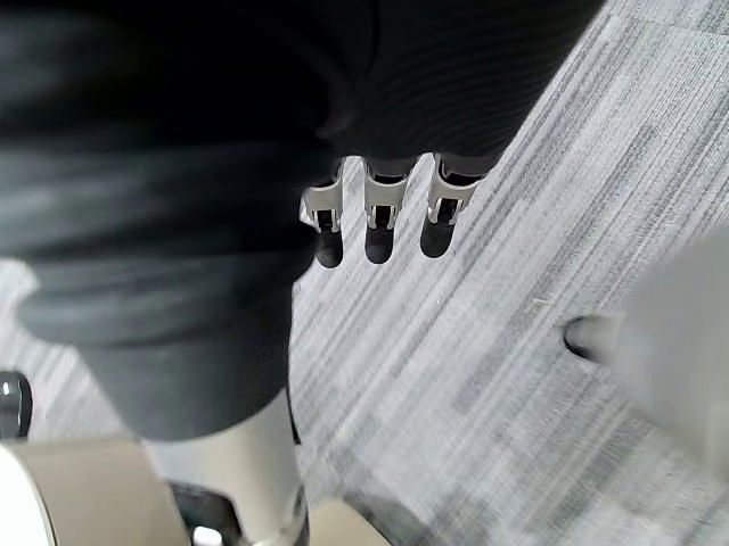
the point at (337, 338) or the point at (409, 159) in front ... the point at (409, 159)
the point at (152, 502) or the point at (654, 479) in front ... the point at (654, 479)
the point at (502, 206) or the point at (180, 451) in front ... the point at (180, 451)
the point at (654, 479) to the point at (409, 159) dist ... 56.3 cm
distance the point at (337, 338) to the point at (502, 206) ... 36.7 cm
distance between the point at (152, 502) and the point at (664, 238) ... 95.1 cm
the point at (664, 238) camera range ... 46.5 cm
